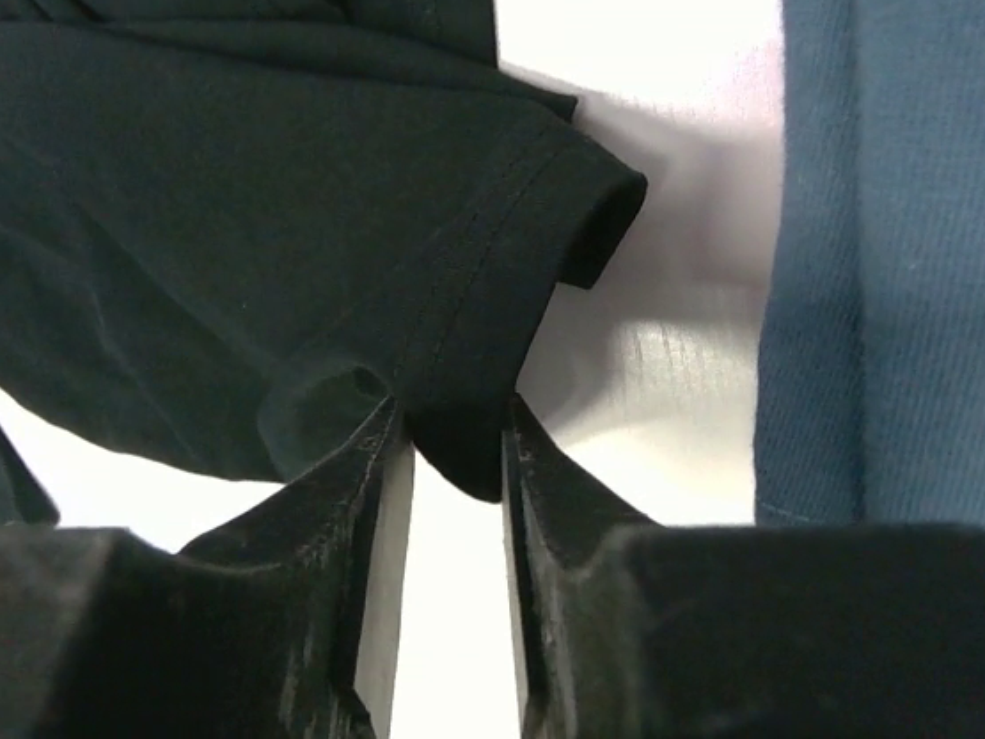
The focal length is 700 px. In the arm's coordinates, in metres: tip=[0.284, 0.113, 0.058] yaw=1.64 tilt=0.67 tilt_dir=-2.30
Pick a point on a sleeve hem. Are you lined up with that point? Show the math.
Sleeve hem: pixel (497, 278)
Spot straight below the gripper: (455, 408)
Error right in the image ≈ 0.007 m
Error up in the image ≈ 0.030 m
Image right, in the arm's axes = (cos(yaw), sin(yaw)) = (cos(1.64), sin(1.64)) = (-0.069, 0.998)
Image up, in the arm's axes = (-sin(yaw), cos(yaw)) = (-0.998, -0.069)
Move = error right · image right + error up · image up = 0.007 · (-0.069, 0.998) + 0.030 · (-0.998, -0.069) = (-0.030, 0.005) m
New position = tip + move = (0.284, 0.113) + (-0.030, 0.005) = (0.254, 0.118) m
Length of the move = √((-0.030)² + 0.005²) = 0.030 m
Lined up (within 0.02 m)? 0.030 ≥ 0.02, so no
